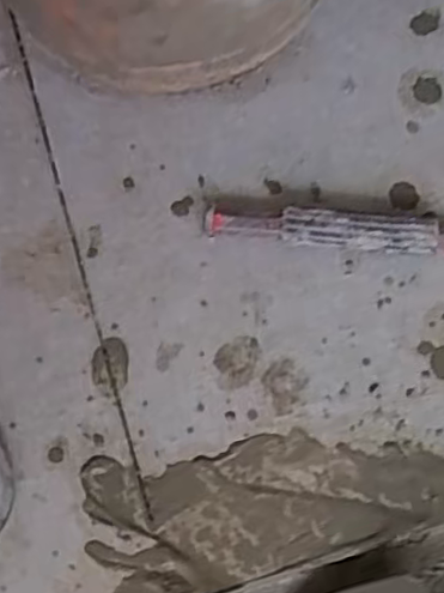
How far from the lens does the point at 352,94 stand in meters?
0.491

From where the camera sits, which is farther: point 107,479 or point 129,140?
point 129,140

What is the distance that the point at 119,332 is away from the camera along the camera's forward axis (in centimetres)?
45.0

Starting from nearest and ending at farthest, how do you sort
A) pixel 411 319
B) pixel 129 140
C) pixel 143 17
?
pixel 143 17, pixel 411 319, pixel 129 140

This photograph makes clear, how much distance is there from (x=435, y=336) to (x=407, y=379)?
0.095 ft

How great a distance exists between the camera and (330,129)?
1.587 ft

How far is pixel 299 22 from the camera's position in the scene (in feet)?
1.557

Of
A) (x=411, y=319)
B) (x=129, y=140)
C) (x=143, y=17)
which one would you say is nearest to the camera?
(x=143, y=17)

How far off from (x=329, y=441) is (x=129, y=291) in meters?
0.138

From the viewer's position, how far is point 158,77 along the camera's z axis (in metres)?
0.467

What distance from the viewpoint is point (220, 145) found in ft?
1.599

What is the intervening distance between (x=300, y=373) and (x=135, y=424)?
93 mm

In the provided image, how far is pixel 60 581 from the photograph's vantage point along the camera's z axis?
402mm

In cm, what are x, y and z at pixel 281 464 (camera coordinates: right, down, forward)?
(3.1, 8.8, 41.9)

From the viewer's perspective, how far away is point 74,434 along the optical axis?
0.431 metres

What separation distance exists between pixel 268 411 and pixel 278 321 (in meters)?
0.051

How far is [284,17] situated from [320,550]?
284 millimetres

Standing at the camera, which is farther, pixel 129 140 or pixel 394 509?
pixel 129 140

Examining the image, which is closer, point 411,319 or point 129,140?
point 411,319

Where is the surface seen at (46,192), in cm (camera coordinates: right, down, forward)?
(-10.2, -5.9, 48.1)

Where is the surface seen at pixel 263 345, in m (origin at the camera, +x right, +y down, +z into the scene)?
(0.023, 0.027, 0.443)

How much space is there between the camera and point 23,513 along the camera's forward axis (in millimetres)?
416

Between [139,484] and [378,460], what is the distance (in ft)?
0.414
